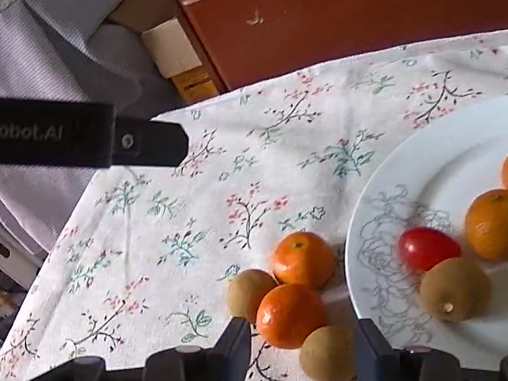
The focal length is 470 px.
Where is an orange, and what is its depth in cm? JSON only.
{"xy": [291, 311], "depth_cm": 21.1}
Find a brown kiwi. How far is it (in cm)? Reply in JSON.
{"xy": [454, 291], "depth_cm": 18.4}
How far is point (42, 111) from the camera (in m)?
0.117
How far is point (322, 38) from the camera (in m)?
0.364
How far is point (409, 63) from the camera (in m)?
0.343
